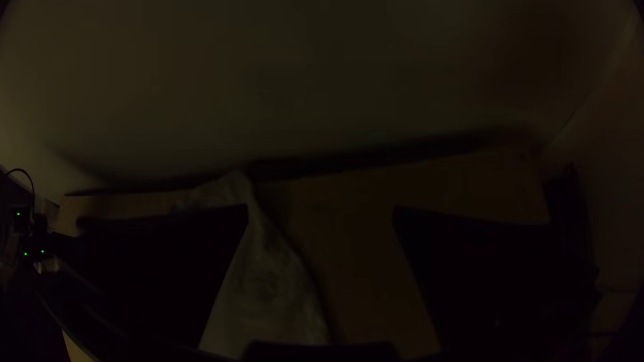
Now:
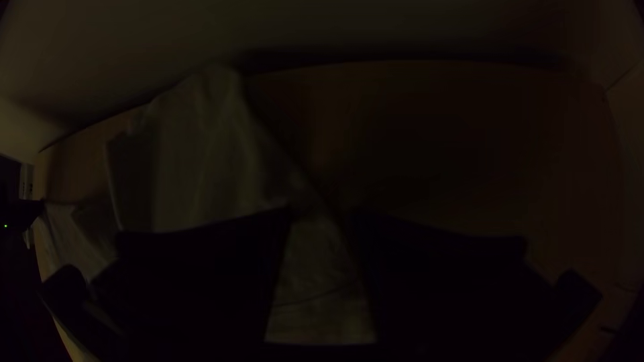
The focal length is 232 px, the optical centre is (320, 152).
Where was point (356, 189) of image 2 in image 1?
[307, 242]
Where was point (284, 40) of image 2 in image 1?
[275, 159]
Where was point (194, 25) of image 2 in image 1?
[223, 149]
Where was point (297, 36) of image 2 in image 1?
[282, 157]
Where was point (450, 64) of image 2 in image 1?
[362, 173]
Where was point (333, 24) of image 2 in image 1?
[300, 151]
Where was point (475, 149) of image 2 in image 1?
[371, 221]
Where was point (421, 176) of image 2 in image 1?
[339, 236]
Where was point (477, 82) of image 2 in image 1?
[378, 182]
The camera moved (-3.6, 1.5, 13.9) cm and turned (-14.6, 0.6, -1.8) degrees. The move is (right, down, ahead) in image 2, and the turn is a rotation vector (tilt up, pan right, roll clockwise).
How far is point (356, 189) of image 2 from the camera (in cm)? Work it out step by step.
Same point in image 1: (307, 242)
Lens distortion: small
Without the rotation = (307, 242) rotated by (14.6, -0.6, 1.8) degrees = (304, 178)
Shift in x = 304 - 356 = -52 px
Pixels from centre = 304 - 320 = -16 px
Depth = (focal length * move right - pixels from centre * move ahead) / shift = (232 * (-3.6) - (-16) * 13.9) / (-52) = (-835.2 - (-222.4)) / (-52) = -612.8 / (-52) = 11.8 cm
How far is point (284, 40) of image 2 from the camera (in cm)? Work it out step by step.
Same point in image 1: (275, 159)
Lens distortion: too large to triangulate
Depth by eye: about 15.8 cm
